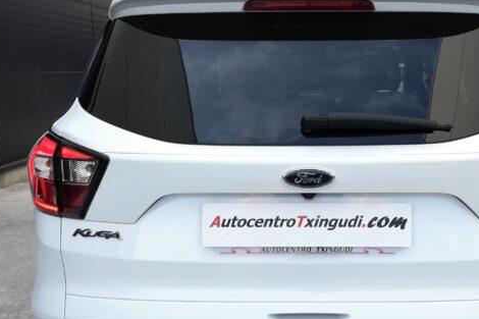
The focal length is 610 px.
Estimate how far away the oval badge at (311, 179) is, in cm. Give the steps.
Opposite edges: (282, 178), (334, 178)
True size: about 12.7 cm
Apparent size = 334 - 282 = 52 px
Depth = focal length * true size / apparent size = 610 * 12.7 / 52 = 149.0 cm
